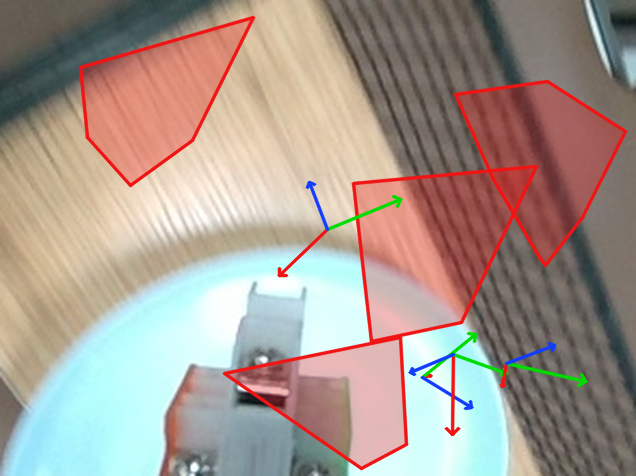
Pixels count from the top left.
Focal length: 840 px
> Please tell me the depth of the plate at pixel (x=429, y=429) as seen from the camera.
31.2 cm
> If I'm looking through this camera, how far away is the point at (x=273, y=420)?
12.5 cm
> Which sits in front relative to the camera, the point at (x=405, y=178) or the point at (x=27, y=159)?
the point at (x=27, y=159)
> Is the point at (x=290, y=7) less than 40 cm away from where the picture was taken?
yep
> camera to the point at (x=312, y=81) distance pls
28.4 cm
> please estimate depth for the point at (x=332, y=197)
29.5 cm
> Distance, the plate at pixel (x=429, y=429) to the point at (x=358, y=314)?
5.6 cm
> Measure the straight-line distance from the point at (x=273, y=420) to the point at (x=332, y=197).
17.6 cm
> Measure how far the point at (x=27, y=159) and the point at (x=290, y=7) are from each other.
9.7 cm
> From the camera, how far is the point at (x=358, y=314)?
29.4 cm
